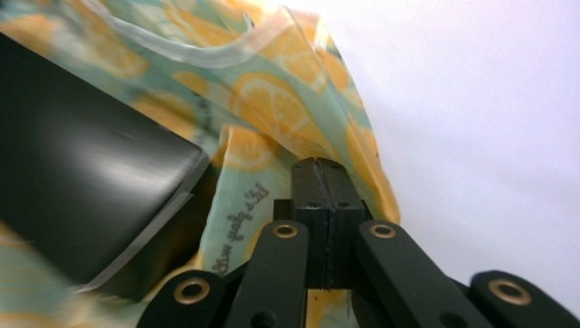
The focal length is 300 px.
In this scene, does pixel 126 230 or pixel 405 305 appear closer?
pixel 405 305

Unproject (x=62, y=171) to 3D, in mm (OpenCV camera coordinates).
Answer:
(-66, 2, 86)

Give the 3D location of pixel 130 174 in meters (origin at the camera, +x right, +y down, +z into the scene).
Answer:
(-0.046, 0.003, 0.086)

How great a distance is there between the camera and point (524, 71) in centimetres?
18.5

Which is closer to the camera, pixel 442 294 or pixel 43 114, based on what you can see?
pixel 442 294

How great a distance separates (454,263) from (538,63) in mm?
152

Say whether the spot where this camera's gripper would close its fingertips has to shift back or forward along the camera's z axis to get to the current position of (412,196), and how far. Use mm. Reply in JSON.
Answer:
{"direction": "forward", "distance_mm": 30}

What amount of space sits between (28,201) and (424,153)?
6.33 inches

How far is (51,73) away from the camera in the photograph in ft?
0.346

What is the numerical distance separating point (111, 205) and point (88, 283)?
2.0cm

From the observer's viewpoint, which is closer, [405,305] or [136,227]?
[405,305]

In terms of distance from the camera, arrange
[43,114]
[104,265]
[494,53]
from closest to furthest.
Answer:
[104,265], [43,114], [494,53]

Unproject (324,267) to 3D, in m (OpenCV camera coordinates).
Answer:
(0.009, 0.027, 0.078)

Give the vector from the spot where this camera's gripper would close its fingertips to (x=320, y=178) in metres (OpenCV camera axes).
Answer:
(0.001, -0.002, -0.019)

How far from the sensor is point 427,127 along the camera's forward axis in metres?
0.163

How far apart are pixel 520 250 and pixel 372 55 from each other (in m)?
0.133

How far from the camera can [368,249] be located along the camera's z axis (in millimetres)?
65

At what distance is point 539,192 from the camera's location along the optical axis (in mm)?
144

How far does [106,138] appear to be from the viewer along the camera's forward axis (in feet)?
0.301

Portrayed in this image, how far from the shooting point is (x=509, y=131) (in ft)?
0.531

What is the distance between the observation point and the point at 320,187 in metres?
0.088

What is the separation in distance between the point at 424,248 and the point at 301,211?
3.23 inches

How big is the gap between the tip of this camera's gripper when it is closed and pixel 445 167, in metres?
0.080

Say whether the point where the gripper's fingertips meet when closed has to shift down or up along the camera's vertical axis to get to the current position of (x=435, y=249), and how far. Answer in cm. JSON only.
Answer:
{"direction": "down", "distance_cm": 3.1}

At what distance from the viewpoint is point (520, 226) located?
0.136m

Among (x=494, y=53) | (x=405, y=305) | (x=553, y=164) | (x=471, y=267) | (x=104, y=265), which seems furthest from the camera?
(x=494, y=53)
